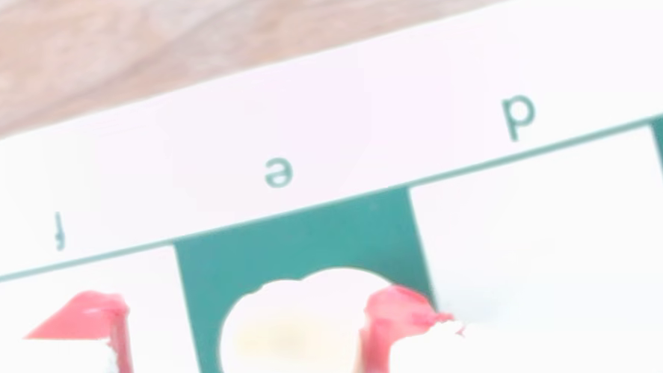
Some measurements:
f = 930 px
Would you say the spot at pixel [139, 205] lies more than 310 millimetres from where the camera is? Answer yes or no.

No

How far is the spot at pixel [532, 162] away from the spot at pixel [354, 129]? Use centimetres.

3 centimetres

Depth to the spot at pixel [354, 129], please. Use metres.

0.14 metres

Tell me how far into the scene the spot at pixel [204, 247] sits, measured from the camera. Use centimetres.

14 centimetres

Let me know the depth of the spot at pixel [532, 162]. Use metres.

0.13 metres

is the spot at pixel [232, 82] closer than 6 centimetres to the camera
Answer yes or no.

No

